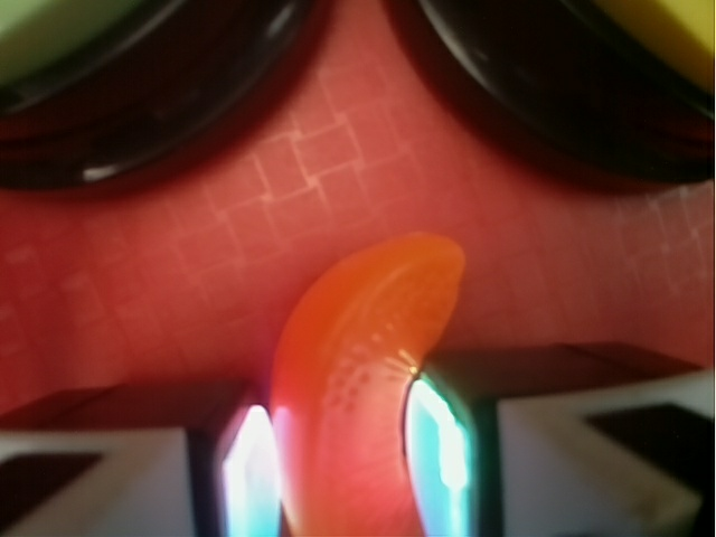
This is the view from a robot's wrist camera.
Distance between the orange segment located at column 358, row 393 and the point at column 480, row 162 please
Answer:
~44 mm.
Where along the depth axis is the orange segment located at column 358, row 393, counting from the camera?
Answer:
~56 mm.
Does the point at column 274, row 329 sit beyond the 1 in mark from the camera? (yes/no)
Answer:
Yes.
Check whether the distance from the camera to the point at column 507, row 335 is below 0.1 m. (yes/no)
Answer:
Yes.
